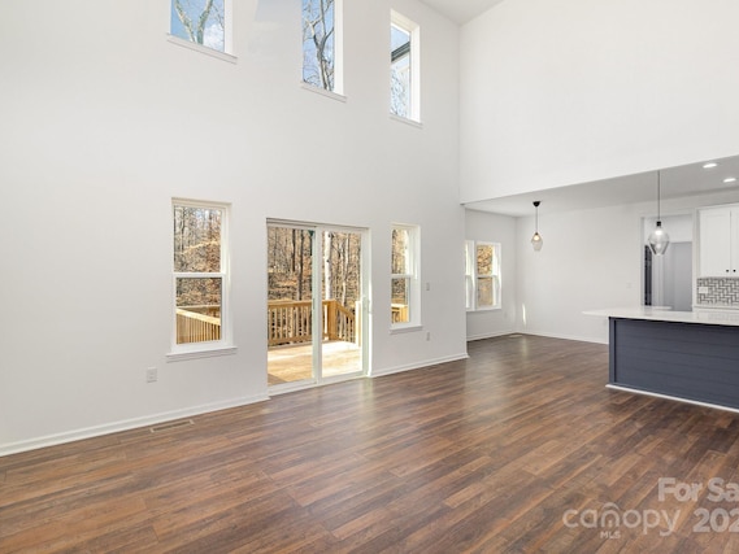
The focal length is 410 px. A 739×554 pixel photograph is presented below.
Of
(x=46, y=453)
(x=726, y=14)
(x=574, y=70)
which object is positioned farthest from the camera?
(x=574, y=70)

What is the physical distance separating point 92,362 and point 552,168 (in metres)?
5.60

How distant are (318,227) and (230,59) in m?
1.95

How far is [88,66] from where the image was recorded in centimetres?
344

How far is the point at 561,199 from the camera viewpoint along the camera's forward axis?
6500 millimetres

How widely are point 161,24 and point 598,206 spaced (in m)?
7.26

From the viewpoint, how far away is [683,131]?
4.29m

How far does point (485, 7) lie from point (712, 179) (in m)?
3.98

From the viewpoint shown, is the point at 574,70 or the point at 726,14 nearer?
the point at 726,14

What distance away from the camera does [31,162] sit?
322 centimetres

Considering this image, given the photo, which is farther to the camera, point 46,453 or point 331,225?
point 331,225

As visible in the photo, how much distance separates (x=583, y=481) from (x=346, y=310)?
3.35m

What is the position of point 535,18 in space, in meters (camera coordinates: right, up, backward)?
(2.30, 3.58, -5.60)

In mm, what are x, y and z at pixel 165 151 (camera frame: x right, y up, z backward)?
(-1881, 1163, -3802)

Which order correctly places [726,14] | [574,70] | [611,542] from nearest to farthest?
[611,542], [726,14], [574,70]

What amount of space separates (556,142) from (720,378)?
3274mm

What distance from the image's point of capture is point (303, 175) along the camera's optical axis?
4682 millimetres

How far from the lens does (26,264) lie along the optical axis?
3.20 metres

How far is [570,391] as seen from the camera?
4608mm

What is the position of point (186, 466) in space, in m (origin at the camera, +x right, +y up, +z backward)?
(-1.29, -1.34, -2.90)

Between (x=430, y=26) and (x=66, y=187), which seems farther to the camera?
(x=430, y=26)

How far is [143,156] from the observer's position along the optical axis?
3.69m

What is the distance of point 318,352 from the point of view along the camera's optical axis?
4.93 m
